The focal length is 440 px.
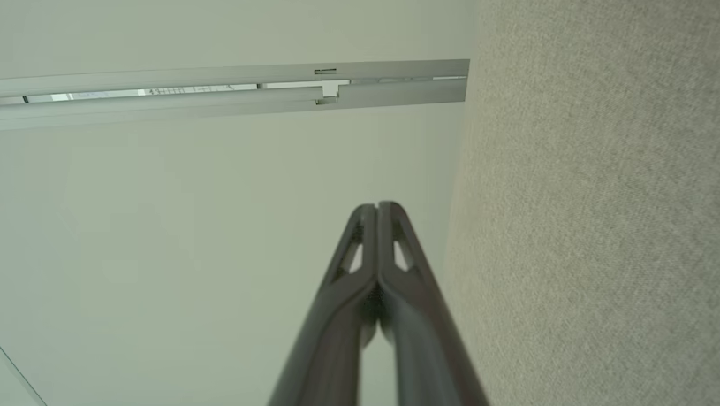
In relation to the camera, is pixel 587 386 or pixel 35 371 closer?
pixel 587 386

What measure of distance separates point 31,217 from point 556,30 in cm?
72.9

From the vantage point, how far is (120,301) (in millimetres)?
753

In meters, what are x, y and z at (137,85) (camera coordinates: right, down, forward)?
(-0.288, -0.152, 0.557)

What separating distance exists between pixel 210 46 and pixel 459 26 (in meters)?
0.336

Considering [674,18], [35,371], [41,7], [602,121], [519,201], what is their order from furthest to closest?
[35,371] → [41,7] → [519,201] → [602,121] → [674,18]

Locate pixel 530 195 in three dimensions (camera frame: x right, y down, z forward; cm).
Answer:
(9.9, -0.4, 25.2)

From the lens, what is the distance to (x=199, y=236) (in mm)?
698

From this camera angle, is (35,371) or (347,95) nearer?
(347,95)

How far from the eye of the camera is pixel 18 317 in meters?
0.746

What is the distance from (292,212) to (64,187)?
12.89 inches

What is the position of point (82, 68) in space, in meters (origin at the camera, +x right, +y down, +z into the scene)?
(-0.349, -0.169, 0.538)

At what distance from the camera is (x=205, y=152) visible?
0.620 m

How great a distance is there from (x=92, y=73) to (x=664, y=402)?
639 mm

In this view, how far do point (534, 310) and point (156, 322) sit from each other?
2.369 ft

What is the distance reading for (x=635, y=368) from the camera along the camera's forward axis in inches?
7.23

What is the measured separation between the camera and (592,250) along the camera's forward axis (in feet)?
0.666

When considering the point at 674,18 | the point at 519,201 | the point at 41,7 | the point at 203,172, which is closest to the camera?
the point at 674,18

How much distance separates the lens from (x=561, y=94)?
8.50 inches

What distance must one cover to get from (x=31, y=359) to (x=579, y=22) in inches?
39.69

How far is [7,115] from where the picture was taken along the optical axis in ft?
1.807

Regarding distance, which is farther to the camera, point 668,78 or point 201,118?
point 201,118

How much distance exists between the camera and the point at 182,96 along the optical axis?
1.875ft
